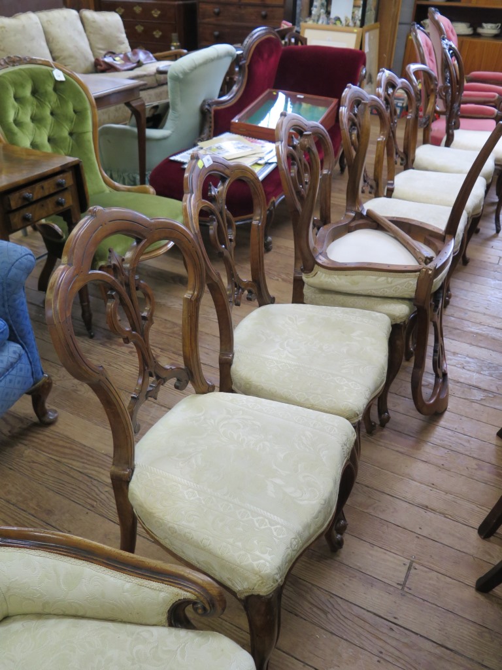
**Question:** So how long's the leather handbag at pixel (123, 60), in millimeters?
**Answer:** 351 millimeters

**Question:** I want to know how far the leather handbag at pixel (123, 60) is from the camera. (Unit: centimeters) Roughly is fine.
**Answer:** 494 centimeters

